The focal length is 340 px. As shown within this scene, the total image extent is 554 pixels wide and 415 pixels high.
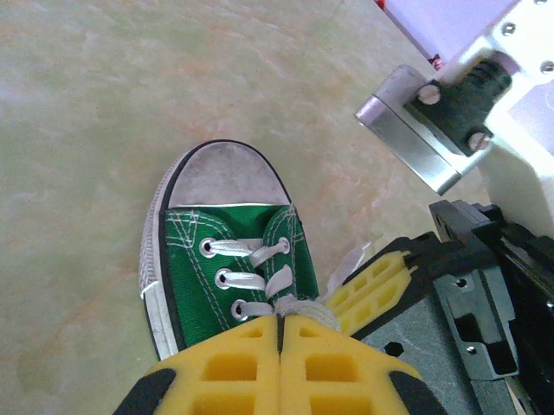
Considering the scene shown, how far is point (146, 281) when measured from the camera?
0.525 ft

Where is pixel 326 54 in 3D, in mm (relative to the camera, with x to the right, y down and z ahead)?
(62, -192, 424)

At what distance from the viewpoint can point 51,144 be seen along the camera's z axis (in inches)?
7.52

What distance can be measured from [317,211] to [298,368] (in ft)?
0.668

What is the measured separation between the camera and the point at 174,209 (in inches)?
6.71

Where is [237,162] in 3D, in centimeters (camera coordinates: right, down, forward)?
(-2.3, -2.6, 19.5)

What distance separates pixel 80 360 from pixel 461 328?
153mm

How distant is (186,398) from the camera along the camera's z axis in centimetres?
5.7

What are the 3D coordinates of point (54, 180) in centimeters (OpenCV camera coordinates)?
(-12.0, -1.5, 18.1)

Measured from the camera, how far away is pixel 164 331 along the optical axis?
0.485 feet

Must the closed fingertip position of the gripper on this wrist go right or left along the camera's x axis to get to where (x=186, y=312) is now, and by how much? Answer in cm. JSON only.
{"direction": "left", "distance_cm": 4.1}

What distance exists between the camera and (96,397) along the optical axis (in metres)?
0.142

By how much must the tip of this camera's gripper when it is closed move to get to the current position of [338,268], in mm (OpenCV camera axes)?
(43, 14, 146)

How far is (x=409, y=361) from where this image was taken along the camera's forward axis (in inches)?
4.44

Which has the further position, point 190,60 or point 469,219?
point 190,60

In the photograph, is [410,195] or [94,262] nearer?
[94,262]

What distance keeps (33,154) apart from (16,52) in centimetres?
8.1

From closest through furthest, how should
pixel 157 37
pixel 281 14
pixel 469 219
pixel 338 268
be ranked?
pixel 469 219, pixel 338 268, pixel 157 37, pixel 281 14

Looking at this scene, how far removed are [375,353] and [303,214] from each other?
7.38 inches

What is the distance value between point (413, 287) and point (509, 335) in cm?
3.1

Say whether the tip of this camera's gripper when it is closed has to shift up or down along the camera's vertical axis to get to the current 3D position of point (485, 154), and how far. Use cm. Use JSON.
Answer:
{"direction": "up", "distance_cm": 4.6}

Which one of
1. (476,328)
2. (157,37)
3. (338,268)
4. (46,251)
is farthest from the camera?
(157,37)

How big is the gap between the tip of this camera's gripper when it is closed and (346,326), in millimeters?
46

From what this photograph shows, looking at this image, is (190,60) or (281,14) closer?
(190,60)

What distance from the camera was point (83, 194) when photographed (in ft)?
0.605

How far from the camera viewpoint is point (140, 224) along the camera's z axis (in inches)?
7.51
